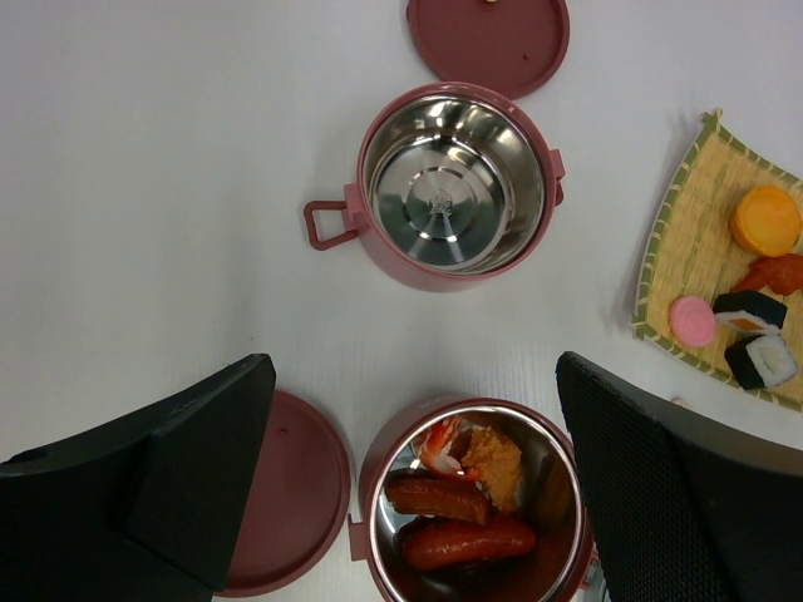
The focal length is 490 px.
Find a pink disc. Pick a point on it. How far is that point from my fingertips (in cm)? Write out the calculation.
Where the fingertips would meet: pixel (411, 365), depth ~ 14.9 cm
Pink disc: pixel (693, 320), depth ~ 41.6 cm
Ahead = object depth - fingertip depth = 41.6 - 14.9 = 26.7 cm
Right of the fingertips ~ 24.3 cm
Down from the fingertips ~ -0.3 cm
Total distance = sqrt(ahead**2 + right**2 + down**2) = sqrt(26.7**2 + 24.3**2 + (-0.3)**2) = 36.1 cm
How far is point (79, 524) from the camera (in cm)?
6.6
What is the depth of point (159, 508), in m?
0.086
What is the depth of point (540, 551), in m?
0.327
